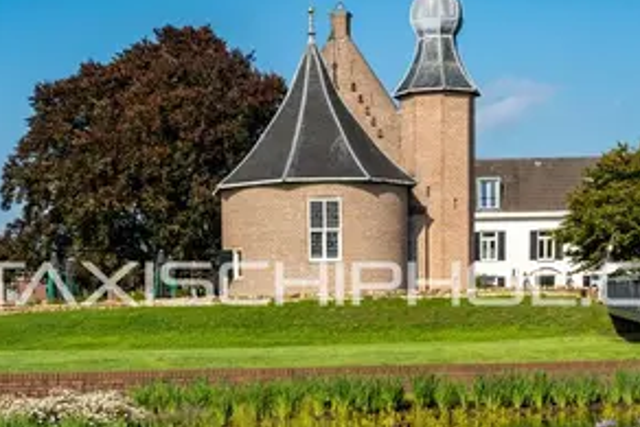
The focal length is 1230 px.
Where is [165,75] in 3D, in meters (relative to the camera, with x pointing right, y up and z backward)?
(-6.07, 5.42, -49.19)

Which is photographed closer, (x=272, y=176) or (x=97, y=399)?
(x=97, y=399)

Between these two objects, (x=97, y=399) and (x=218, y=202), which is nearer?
(x=97, y=399)

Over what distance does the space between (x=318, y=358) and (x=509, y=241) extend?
42.3 meters

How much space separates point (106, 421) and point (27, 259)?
38202 millimetres

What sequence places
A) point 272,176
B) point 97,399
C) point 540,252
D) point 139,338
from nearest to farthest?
1. point 97,399
2. point 139,338
3. point 272,176
4. point 540,252

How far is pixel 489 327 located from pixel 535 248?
3161cm

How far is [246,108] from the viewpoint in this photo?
48.9 meters

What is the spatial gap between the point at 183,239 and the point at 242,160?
4.08 metres

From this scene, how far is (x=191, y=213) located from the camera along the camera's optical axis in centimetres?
4757

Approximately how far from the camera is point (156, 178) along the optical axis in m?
47.1

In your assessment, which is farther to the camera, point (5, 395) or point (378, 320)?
point (378, 320)

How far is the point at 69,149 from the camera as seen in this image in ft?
168

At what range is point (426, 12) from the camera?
48.6 meters

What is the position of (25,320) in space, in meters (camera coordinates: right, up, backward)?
(-9.51, -3.48, -40.05)

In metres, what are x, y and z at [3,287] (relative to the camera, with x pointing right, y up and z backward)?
(-13.94, -3.30, -54.78)

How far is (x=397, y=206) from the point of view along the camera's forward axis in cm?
4532

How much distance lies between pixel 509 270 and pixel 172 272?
25.4 meters

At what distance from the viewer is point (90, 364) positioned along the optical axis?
26.1 metres

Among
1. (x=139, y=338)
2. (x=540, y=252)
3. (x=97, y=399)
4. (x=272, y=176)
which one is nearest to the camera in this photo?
(x=97, y=399)

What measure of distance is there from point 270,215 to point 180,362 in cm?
1802

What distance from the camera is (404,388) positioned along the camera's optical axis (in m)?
20.4

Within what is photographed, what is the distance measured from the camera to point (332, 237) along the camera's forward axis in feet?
145
